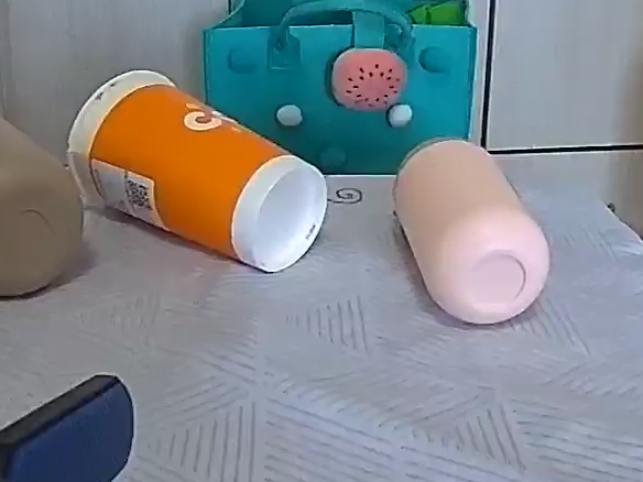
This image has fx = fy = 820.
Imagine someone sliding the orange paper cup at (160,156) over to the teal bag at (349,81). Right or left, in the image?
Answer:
right
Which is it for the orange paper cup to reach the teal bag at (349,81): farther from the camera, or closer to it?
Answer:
farther
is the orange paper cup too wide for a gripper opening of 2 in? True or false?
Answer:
True.
